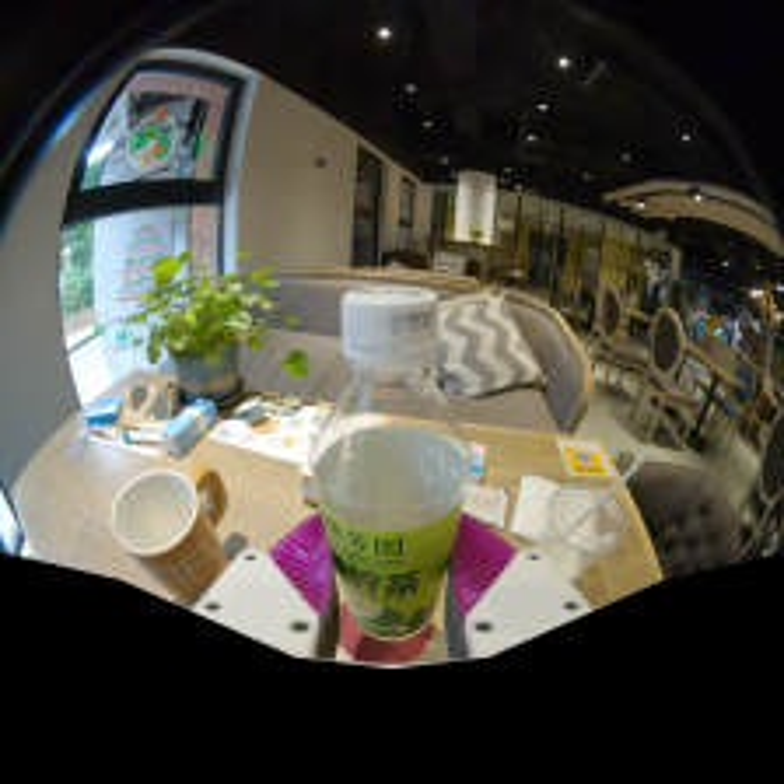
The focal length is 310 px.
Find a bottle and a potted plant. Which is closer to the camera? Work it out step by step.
Bottle: at (390, 463), depth ≈ 8.1 cm
Potted plant: at (201, 323), depth ≈ 41.6 cm
Depths: 8.1 < 41.6
Closer: bottle
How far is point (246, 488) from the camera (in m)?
0.355
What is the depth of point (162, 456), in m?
0.372
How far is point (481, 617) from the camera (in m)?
0.064
